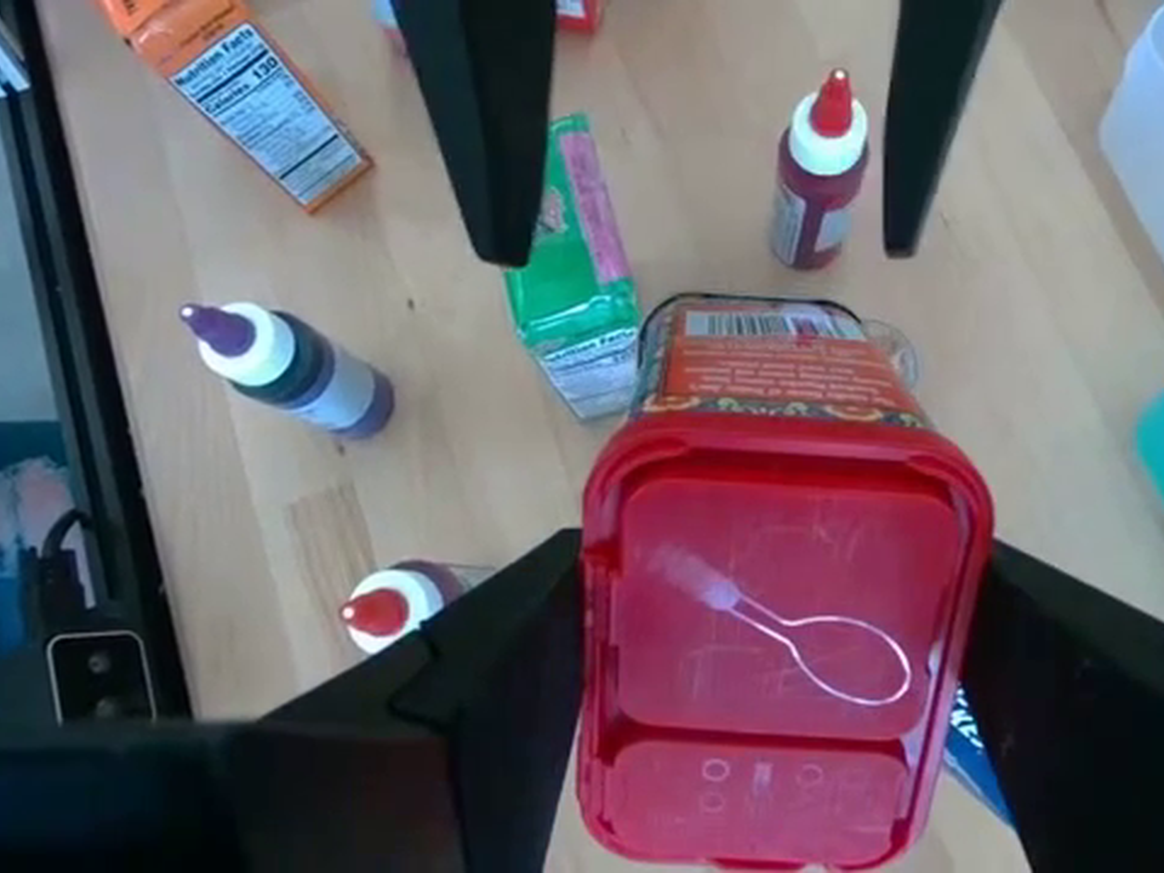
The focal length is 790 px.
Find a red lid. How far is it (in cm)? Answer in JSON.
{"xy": [779, 617], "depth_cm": 9.1}
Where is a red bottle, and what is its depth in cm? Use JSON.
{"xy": [820, 180], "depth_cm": 29.6}
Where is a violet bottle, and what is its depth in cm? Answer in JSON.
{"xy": [297, 372], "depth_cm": 28.9}
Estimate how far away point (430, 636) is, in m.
0.073
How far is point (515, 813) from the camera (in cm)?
7.4
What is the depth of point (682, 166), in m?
0.388
